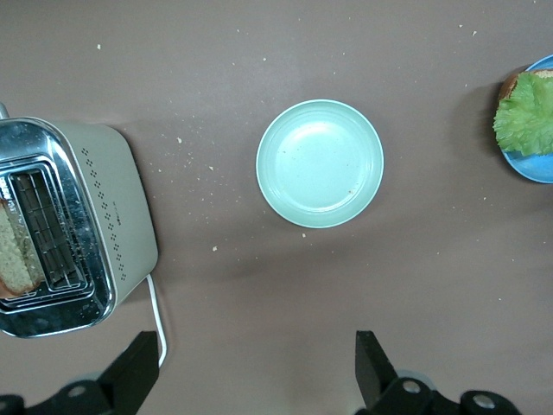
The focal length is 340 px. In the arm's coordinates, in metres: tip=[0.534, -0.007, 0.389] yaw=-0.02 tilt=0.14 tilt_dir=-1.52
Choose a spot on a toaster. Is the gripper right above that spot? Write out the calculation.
Toaster: pixel (72, 192)
Spot straight below the gripper: (270, 197)
Offset right in the image ≈ -0.211 m
Offset up in the image ≈ 0.040 m
Image right, in the arm's axes = (cos(yaw), sin(yaw)) = (cos(-0.02), sin(-0.02)) = (1.000, -0.020)
Image up, in the arm's axes = (-sin(yaw), cos(yaw)) = (0.020, 1.000)
Move = offset right * image right + offset up * image up = -0.211 * (1.000, -0.020) + 0.040 * (0.020, 1.000) = (-0.210, 0.044) m
Goal = tip + move = (0.534, -0.007) + (-0.210, 0.044) = (0.324, 0.037) m
Length of the move = sqrt((-0.210)^2 + 0.044^2) = 0.215 m
Lined up (within 0.02 m)? 0.215 >= 0.02, so no
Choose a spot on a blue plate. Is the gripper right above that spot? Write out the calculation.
Blue plate: pixel (320, 166)
Spot straight below the gripper: (270, 197)
Offset right in the image ≈ 0.081 m
Offset up in the image ≈ 0.046 m
Image right, in the arm's axes = (cos(yaw), sin(yaw)) = (cos(-0.02), sin(-0.02)) = (1.000, -0.020)
Image up, in the arm's axes = (-sin(yaw), cos(yaw)) = (0.020, 1.000)
Move = offset right * image right + offset up * image up = 0.081 * (1.000, -0.020) + 0.046 * (0.020, 1.000) = (0.082, 0.044) m
Goal = tip + move = (0.534, -0.007) + (0.082, 0.044) = (0.616, 0.037) m
Length of the move = sqrt(0.082^2 + 0.044^2) = 0.093 m
Lined up (within 0.02 m)? 0.093 >= 0.02, so no
